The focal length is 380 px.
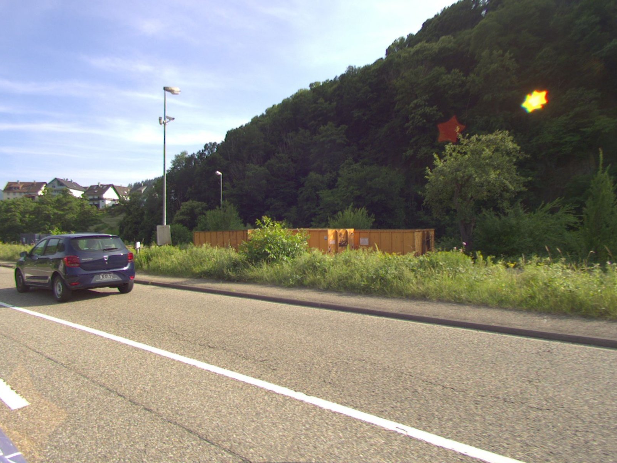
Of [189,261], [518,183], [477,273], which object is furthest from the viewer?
[518,183]

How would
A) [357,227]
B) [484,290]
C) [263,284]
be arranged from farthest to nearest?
[357,227]
[263,284]
[484,290]

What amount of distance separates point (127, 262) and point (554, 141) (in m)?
82.5

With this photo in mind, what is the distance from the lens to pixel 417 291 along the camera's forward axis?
7769mm

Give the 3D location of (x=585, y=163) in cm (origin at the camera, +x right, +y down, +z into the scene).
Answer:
(4966, -1192, 7223)

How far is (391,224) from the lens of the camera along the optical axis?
78496 mm

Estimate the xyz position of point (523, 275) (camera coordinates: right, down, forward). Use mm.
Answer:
(4219, 845, 7841)

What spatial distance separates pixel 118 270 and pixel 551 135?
84.0 meters

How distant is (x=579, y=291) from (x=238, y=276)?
762 cm

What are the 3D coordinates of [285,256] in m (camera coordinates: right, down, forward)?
(-0.67, 0.72, 11.15)

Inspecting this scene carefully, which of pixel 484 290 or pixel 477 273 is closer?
pixel 484 290

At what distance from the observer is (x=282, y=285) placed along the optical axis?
965 centimetres

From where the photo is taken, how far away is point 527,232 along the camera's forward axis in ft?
77.9

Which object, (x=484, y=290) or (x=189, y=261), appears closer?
(x=484, y=290)

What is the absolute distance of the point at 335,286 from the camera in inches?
349

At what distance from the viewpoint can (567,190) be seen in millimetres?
73056

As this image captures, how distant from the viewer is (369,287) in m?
8.40

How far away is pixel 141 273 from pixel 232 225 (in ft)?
102

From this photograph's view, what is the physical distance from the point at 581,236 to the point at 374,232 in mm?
10697

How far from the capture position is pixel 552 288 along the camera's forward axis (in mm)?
6802

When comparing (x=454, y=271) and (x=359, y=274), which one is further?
(x=359, y=274)

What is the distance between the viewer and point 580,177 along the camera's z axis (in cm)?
6522

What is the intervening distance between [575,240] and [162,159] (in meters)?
23.8
